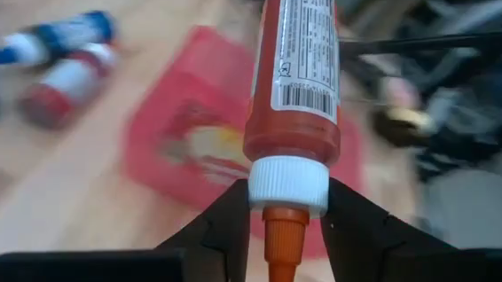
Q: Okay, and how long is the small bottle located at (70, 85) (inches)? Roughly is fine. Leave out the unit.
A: 4
